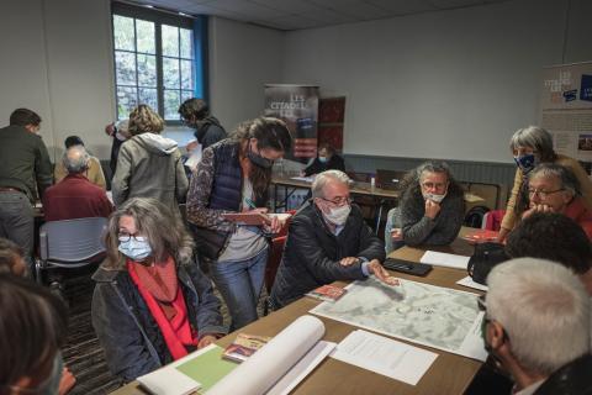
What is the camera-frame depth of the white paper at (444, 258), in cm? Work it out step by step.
Opposite edges: (421, 256), (468, 263)
Real size parallel to the image plane ≈ 25.1 cm
Size in the image = √((468 - 421)² + (263 - 256)²) = 48 px
Focal length ≈ 430 px
Distance from the camera = focal length × real size / size in the image = 430 × 25.1 / 48 = 224.9 cm
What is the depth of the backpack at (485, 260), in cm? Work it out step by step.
Opposite edges: (485, 241), (485, 284)
Real size parallel to the image plane ≈ 19.2 cm
Size in the image = 284 - 241 = 43 px
Distance from the camera = focal length × real size / size in the image = 430 × 19.2 / 43 = 192.0 cm
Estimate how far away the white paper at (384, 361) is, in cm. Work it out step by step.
Opposite edges: (340, 341), (428, 370)
Real size parallel to the image plane ≈ 28.2 cm
Size in the image = √((428 - 340)² + (370 - 341)²) = 93 px
Distance from the camera = focal length × real size / size in the image = 430 × 28.2 / 93 = 130.4 cm
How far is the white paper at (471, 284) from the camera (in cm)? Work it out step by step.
Opposite edges: (456, 281), (487, 289)
Real size parallel to the image plane ≈ 14.3 cm
Size in the image = √((487 - 456)² + (289 - 281)²) = 32 px
Distance from the camera = focal length × real size / size in the image = 430 × 14.3 / 32 = 192.2 cm
